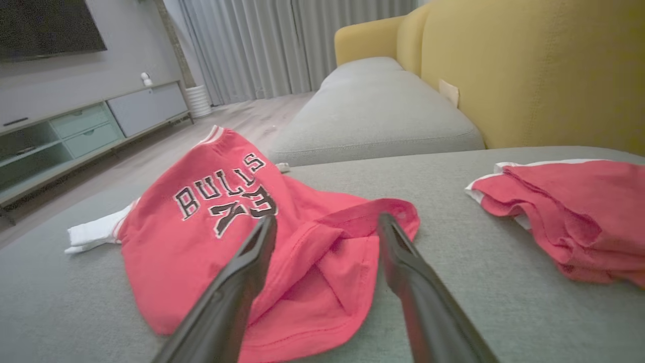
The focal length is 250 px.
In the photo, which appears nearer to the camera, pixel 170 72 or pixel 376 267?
pixel 376 267

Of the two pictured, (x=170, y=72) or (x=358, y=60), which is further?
(x=170, y=72)

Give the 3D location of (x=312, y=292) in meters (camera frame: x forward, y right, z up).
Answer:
(0.195, -0.008, -0.071)

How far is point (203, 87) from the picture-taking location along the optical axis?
10.245 ft

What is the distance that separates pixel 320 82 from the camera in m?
3.549

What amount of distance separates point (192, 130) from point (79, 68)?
1.016 meters

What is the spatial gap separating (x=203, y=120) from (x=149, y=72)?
29.68 inches

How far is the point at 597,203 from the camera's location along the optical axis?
176mm

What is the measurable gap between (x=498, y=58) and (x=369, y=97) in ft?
1.335

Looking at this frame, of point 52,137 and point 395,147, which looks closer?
point 395,147

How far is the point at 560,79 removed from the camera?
41.4cm

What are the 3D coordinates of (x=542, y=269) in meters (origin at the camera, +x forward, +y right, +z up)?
(0.187, 0.171, -0.053)

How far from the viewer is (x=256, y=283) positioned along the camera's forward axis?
0.269 ft

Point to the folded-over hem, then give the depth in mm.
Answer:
(363, 217), 235 mm

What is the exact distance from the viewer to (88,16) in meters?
2.006

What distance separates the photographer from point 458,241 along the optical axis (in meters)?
0.224

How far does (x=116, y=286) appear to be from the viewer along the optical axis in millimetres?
248

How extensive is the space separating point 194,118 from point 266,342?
363.2 cm
